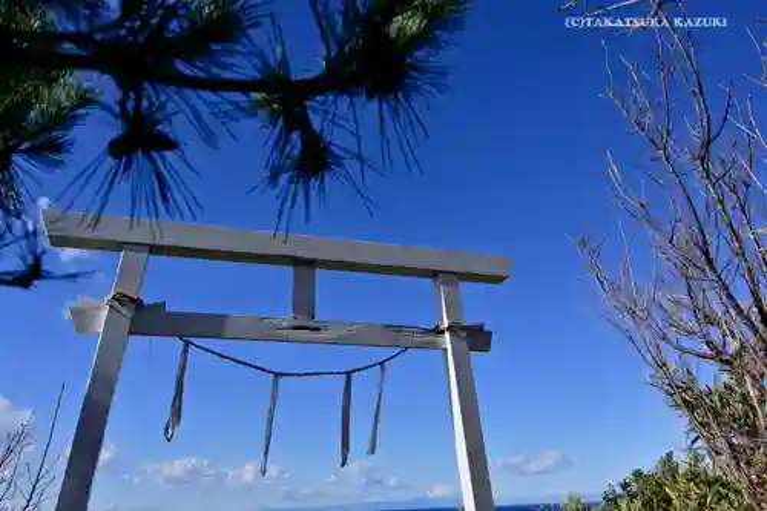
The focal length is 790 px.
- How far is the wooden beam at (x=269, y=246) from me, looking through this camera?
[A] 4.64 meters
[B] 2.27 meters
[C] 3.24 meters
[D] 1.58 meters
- [A] 4.64 meters
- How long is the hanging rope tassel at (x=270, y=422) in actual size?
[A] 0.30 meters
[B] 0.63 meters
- [B] 0.63 meters
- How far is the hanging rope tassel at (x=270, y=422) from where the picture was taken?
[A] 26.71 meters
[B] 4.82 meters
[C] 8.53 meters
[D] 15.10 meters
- [B] 4.82 meters
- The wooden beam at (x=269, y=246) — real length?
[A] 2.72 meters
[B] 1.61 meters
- [A] 2.72 meters
